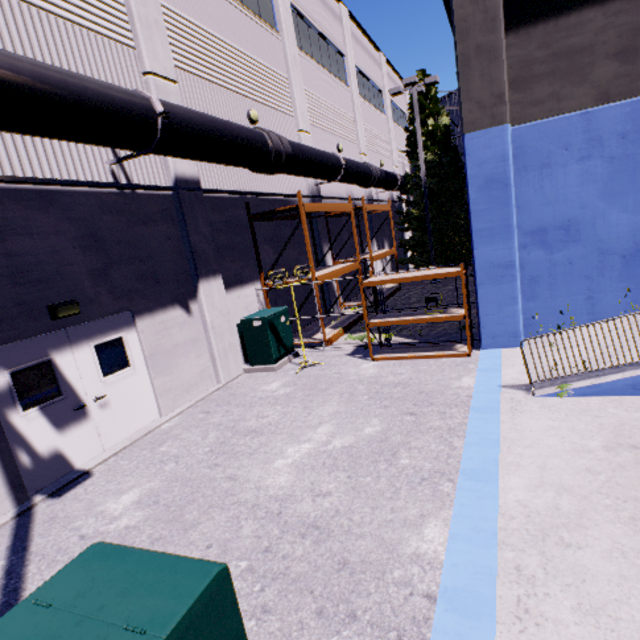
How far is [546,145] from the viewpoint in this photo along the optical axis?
9338mm

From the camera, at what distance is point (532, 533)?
4230mm

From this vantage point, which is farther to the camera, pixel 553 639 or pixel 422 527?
pixel 422 527

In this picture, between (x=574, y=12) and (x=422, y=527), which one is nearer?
(x=422, y=527)

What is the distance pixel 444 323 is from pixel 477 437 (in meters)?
7.85

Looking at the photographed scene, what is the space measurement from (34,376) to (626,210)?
1206 centimetres

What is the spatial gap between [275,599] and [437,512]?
2.07m

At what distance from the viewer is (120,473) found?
740cm

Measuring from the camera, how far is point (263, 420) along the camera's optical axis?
857 centimetres

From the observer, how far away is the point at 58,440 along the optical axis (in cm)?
753

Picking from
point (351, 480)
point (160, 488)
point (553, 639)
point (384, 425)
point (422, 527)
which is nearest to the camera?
point (553, 639)

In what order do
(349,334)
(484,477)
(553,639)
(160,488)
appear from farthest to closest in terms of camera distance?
(349,334)
(160,488)
(484,477)
(553,639)

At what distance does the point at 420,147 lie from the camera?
2197 centimetres

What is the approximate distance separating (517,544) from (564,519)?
66 cm

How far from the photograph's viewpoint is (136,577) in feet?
10.2

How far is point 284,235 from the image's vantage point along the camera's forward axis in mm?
15481

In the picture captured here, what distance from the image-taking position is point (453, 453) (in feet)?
20.0

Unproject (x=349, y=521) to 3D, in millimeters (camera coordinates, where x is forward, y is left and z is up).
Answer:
(5019, -361, -2462)

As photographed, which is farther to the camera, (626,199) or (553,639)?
(626,199)

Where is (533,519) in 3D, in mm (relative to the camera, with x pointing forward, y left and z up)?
(4428, -2337, -2179)

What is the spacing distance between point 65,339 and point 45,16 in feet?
19.1

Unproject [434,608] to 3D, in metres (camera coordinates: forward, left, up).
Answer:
(3.65, -1.04, -2.60)

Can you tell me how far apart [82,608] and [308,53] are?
21.2m
